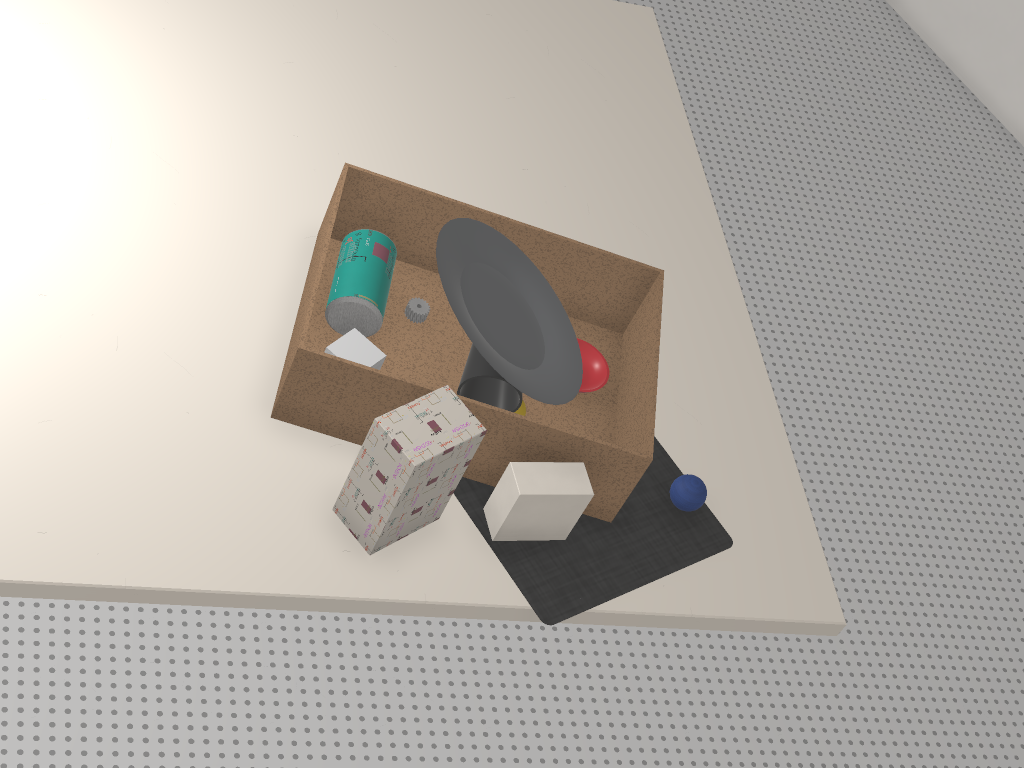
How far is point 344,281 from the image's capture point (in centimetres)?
203.3

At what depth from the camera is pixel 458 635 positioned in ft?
8.986

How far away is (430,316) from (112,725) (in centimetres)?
77.6

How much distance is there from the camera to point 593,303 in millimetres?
2187

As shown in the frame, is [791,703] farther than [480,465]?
Yes

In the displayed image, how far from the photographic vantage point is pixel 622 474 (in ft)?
6.433

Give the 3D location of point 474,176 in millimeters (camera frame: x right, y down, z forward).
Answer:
(-48, -268, 2318)

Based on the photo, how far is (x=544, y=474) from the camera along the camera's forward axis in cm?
191.4

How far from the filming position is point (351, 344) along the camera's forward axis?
1.987 metres

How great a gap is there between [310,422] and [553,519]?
0.284 m

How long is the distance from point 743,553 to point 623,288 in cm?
35.2

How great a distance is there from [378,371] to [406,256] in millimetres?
312

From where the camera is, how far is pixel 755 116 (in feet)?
12.674

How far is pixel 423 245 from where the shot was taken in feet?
7.038

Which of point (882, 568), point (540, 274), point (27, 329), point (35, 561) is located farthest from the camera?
point (882, 568)

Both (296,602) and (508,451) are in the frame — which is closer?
(296,602)

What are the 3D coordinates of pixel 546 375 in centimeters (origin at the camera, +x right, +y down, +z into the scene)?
(3.9, -1.0, 201.2)
